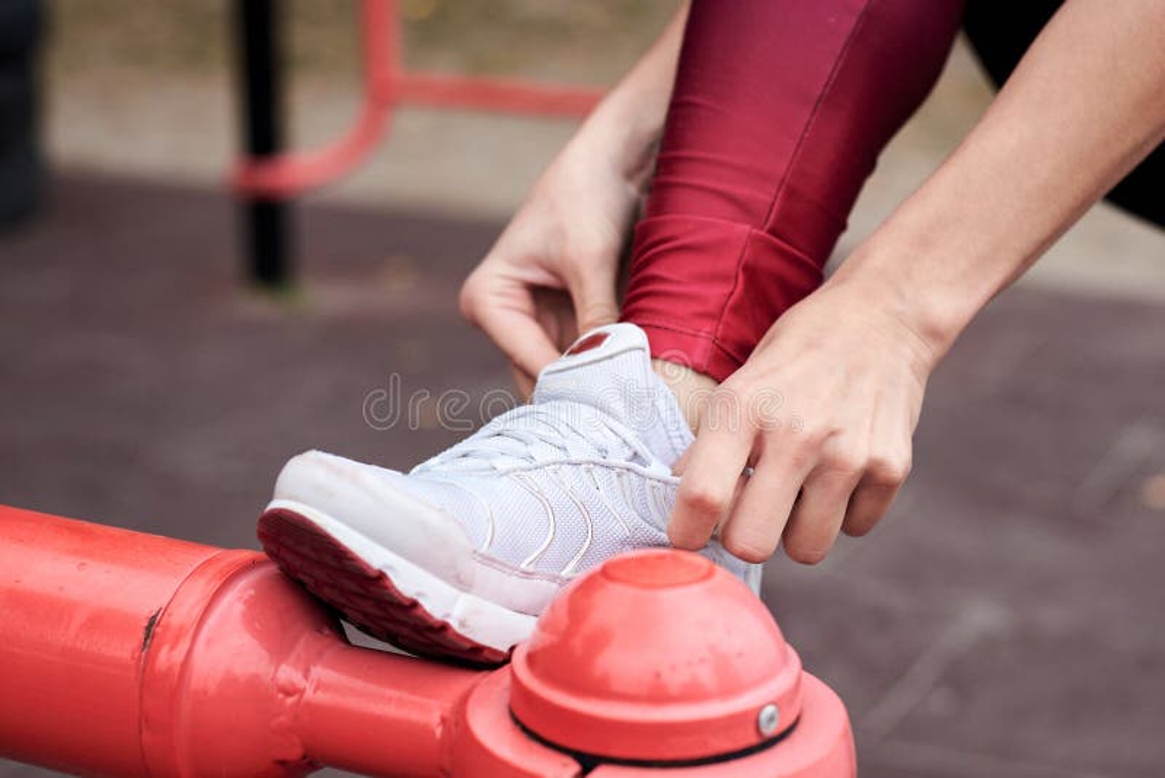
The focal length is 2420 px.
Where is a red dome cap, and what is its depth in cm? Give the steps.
Position in the image: (656, 663)
Edge pixels: (513, 666), (798, 663)
Size in pixels = √((798 − 513)² + (666 − 663)²) = 285 px
True size ≈ 8.7 cm
Distance = focal length × true size / size in pixels = 2420 × 8.7 / 285 = 73.9 cm
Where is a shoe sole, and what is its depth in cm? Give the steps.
Position in the image: (386, 590)
Edge pixels: (258, 526), (508, 651)
Size in pixels = √((508 − 258)² + (651 − 526)²) = 280 px
True size ≈ 9.6 cm
Distance = focal length × true size / size in pixels = 2420 × 9.6 / 280 = 83.0 cm
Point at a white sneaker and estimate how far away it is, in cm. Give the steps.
Position in the image: (491, 507)
Edge pixels: (307, 586), (688, 429)
Size in pixels = √((688 − 307)² + (586 − 429)²) = 412 px
True size ≈ 15.2 cm
Distance = focal length × true size / size in pixels = 2420 × 15.2 / 412 = 89.3 cm
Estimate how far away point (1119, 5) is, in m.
0.884
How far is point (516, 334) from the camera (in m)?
1.069
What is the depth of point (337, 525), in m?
0.816
